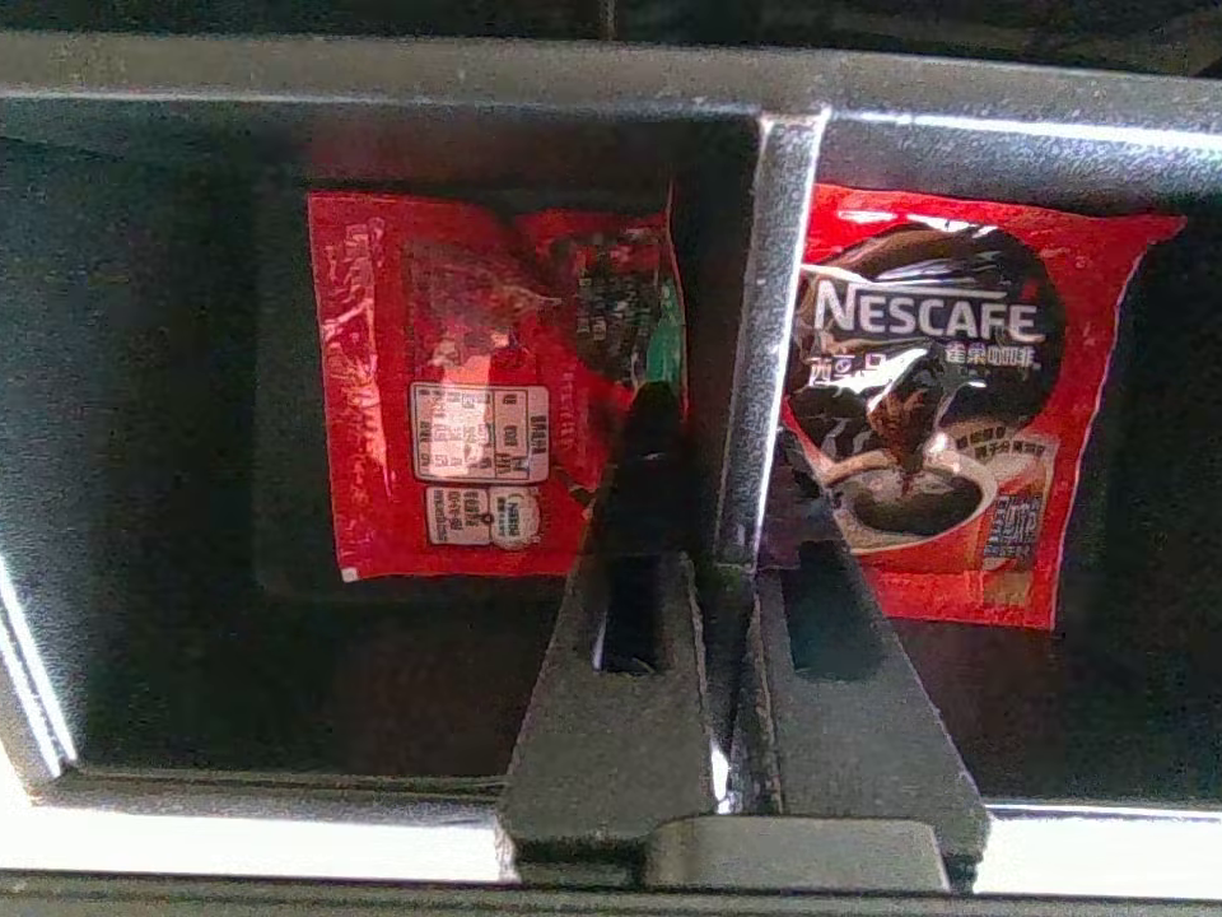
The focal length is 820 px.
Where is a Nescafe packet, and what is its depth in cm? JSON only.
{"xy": [500, 322], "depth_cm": 12.4}
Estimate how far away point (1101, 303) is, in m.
0.122
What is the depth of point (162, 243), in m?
0.108
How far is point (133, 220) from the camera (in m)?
0.102
